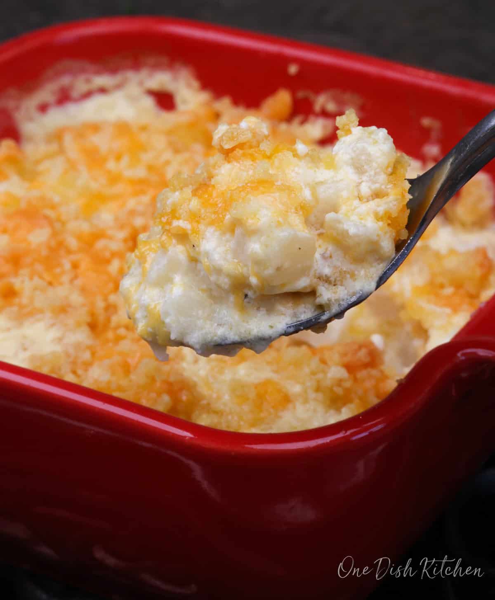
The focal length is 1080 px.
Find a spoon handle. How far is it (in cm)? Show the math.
Pixel: (443, 184)
Edges: (376, 285), (493, 110)
Size in pixels = sqrt((493 - 376)**2 + (285 - 110)**2) = 211 px
Actual size ~ 4.3 cm
Distance = focal length * actual size / size in pixels = 1080 * 4.3 / 211 = 22.0 cm
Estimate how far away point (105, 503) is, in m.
0.227
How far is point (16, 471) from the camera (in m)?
0.230
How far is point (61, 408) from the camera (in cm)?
21.6
